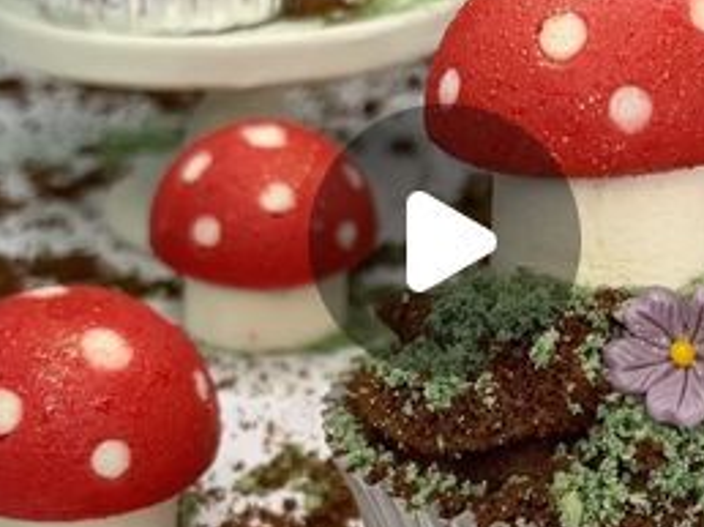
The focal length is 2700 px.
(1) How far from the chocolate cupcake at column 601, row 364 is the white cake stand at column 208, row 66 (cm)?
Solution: 16.7
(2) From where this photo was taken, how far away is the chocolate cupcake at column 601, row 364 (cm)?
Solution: 34.4
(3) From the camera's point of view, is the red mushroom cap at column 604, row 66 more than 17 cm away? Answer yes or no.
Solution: Yes
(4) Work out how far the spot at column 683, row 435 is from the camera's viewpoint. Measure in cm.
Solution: 34.4
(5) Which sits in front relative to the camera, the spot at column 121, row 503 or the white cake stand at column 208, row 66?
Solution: spot at column 121, row 503
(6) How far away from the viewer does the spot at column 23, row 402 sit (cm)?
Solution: 37.9
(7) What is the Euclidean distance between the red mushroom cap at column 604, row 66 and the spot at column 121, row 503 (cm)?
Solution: 10.0
